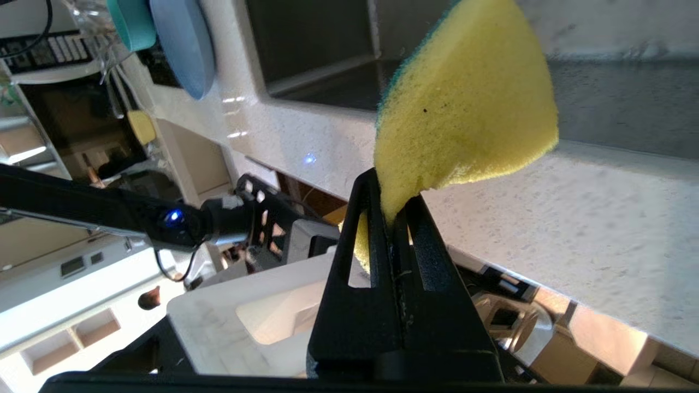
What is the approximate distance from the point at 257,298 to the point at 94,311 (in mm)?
3645

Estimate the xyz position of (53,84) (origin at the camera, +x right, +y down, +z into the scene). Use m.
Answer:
(-0.946, -0.347, 1.108)

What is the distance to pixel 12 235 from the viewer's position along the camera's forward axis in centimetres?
276.0

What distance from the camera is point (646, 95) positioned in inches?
9.82

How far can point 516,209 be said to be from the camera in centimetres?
23.7

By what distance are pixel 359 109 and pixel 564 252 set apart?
0.216 m

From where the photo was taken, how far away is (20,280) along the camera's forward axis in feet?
9.270

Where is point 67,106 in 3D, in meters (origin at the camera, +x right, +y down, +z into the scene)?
(-0.933, -0.287, 1.145)

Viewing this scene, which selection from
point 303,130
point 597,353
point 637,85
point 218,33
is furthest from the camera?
point 597,353

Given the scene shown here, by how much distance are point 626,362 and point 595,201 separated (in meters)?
0.965

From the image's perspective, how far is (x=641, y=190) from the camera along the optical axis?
0.177m

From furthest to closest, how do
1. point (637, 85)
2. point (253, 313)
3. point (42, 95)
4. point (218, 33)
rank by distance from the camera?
point (42, 95) > point (218, 33) > point (253, 313) > point (637, 85)

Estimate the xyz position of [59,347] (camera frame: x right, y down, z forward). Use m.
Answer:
(-3.171, 1.667, 3.774)

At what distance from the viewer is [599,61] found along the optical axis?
1.108 feet

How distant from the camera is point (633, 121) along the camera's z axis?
0.712 ft

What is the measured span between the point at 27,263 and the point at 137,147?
261.0 cm

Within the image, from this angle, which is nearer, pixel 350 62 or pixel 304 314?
pixel 304 314

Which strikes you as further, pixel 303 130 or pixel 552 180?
pixel 303 130

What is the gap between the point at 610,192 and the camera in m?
0.188

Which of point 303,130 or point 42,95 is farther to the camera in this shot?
point 42,95

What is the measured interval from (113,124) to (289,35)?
1.075 metres

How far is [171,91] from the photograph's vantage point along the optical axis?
829 millimetres

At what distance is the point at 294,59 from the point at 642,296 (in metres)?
0.465
